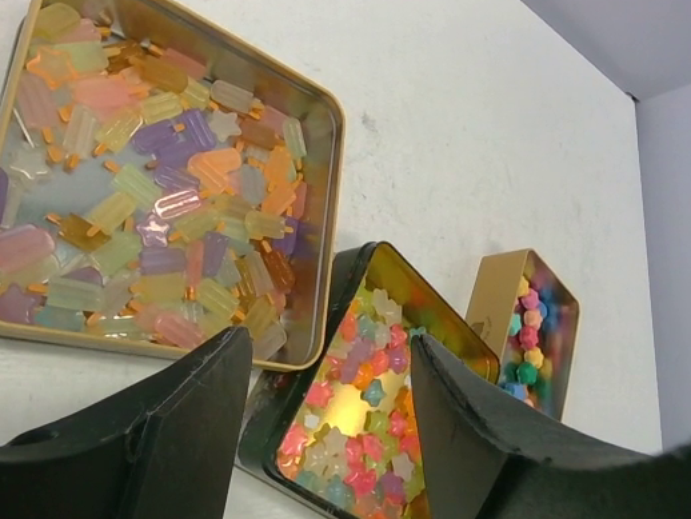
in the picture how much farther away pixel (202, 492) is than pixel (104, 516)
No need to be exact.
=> 4 cm
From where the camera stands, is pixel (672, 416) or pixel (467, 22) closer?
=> pixel (467, 22)
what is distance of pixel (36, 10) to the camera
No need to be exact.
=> 24 cm
